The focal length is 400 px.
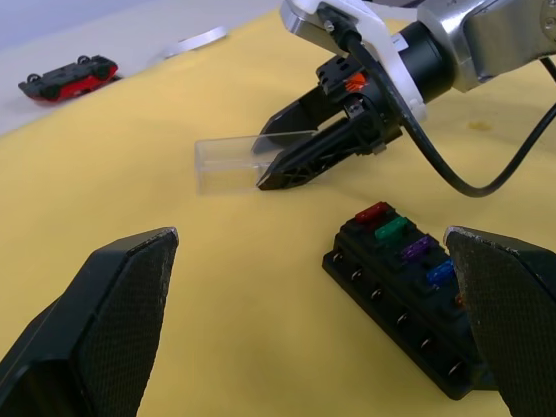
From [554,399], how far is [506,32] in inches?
8.59

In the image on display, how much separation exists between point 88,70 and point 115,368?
45.7 centimetres

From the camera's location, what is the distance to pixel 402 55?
0.778ft

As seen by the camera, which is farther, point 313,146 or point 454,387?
point 313,146

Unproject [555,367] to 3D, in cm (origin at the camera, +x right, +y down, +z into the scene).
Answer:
(4.5, 2.6, 6.3)

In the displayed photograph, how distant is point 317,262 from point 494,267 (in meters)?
0.144

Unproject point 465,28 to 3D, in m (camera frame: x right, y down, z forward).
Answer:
(0.108, -0.104, 0.227)

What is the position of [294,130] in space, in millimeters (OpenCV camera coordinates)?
(11, -55, 278)

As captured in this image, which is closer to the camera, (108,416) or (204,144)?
(108,416)

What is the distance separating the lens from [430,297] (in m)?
0.171

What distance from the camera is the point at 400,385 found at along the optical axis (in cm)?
17.0

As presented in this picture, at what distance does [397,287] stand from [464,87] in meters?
0.147

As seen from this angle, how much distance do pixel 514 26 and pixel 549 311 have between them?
0.209 metres

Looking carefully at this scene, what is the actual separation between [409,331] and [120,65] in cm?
50.6

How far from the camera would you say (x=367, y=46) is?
0.734ft

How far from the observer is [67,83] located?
428 millimetres

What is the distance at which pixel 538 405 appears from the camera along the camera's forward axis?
0.221 feet

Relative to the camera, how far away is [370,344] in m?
0.186

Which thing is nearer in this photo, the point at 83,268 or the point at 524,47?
the point at 83,268

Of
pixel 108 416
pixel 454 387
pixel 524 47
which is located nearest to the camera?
pixel 108 416

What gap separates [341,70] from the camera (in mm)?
228

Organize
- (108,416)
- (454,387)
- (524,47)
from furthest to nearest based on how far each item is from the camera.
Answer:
(524,47), (454,387), (108,416)

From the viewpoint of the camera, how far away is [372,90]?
8.55 inches
